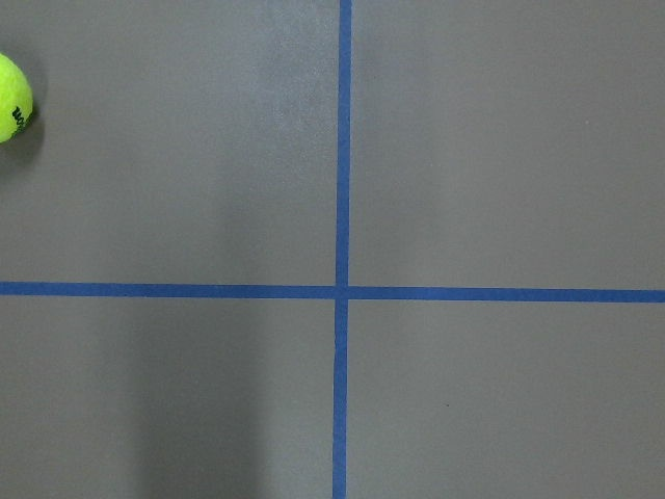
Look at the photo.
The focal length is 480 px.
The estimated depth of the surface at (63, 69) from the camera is 38 centimetres.
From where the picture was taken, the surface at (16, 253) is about 36 centimetres away.
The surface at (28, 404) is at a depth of 35 centimetres.
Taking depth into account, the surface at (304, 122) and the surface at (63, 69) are 20 centimetres apart.
